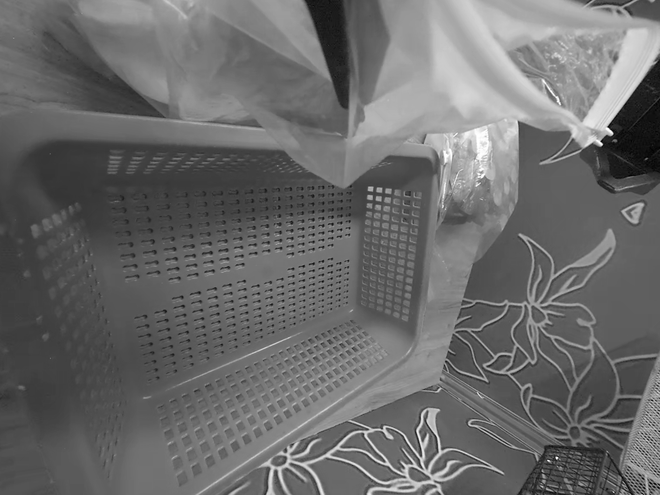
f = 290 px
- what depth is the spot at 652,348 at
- ~483 millimeters.
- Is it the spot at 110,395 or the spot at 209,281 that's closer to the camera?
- The spot at 110,395.
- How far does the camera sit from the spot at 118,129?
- ~154 millimeters.
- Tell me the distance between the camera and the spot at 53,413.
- ~164 millimeters.
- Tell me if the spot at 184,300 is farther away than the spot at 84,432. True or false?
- True.
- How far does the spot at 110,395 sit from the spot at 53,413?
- ~77 millimeters.
